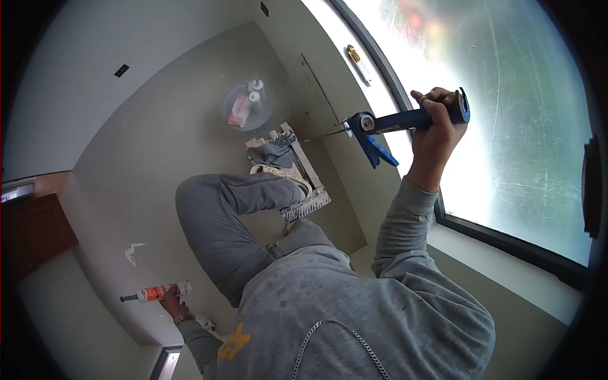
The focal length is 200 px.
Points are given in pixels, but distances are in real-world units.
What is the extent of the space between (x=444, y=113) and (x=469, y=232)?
60.4 cm

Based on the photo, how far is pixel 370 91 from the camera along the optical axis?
1.953 ft

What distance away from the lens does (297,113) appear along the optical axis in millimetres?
1286

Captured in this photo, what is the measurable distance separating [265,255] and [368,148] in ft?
1.265

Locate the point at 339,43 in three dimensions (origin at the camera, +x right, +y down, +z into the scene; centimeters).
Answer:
(13.8, -53.5, 56.1)

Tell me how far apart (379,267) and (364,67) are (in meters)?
0.631

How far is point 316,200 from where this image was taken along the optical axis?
94.3 cm

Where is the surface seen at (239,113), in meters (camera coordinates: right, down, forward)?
(-0.328, -0.397, 0.937)

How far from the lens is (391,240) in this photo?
1.076 feet

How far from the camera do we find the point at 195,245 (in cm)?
44.7

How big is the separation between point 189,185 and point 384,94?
704 millimetres

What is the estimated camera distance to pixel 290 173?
913 mm

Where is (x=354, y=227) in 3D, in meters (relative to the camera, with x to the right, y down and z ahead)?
(0.435, 0.324, 1.538)

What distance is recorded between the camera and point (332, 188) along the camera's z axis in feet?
5.065

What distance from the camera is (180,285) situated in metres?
0.535

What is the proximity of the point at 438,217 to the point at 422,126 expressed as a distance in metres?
0.605

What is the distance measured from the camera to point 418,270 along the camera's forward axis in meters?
0.239

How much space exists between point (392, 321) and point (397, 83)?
71.0 cm
